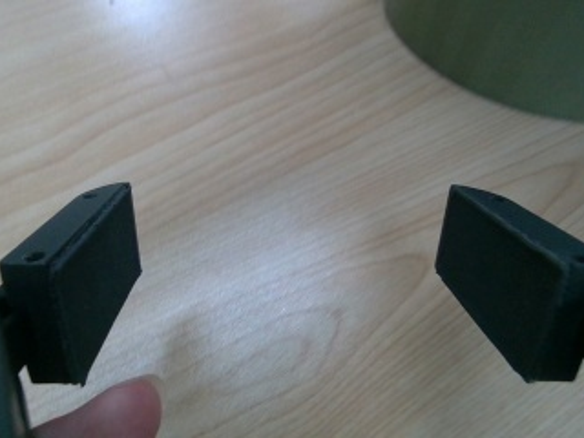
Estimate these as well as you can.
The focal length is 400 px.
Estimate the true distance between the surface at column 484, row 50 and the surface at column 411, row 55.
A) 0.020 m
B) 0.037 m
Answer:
B)
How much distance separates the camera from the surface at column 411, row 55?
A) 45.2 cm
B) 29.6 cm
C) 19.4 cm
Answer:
C)
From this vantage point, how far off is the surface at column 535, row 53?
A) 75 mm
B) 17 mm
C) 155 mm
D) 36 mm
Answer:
C)
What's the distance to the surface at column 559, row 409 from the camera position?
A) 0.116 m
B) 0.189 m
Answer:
A)
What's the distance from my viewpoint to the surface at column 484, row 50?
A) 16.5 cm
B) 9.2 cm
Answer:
A)
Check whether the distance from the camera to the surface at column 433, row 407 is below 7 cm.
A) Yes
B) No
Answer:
B)
